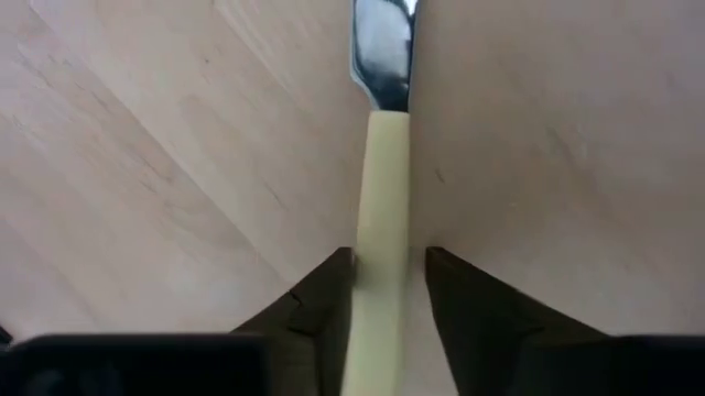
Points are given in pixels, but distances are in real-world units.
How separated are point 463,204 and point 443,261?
0.055 ft

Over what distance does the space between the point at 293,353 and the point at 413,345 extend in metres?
0.085

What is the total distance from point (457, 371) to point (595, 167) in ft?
0.193

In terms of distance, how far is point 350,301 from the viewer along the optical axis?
95mm

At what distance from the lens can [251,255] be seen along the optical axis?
12.3 cm

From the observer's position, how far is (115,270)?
5.70 inches

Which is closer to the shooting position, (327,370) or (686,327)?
(327,370)

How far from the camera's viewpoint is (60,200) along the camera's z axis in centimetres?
13.8

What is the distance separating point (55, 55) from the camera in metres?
0.113

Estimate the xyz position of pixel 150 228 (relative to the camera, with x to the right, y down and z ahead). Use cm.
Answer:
(-7.5, 1.1, 13.0)

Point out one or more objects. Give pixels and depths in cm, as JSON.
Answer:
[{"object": "knife", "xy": [381, 209], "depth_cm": 9.4}]

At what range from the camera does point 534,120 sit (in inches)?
3.33

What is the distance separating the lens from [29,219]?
147 millimetres

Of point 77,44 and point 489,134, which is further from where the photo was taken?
point 77,44

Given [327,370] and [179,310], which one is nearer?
[327,370]

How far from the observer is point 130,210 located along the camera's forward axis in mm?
130

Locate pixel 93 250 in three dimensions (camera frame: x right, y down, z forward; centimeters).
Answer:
(-10.7, 2.1, 14.4)

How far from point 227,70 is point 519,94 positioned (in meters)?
0.077
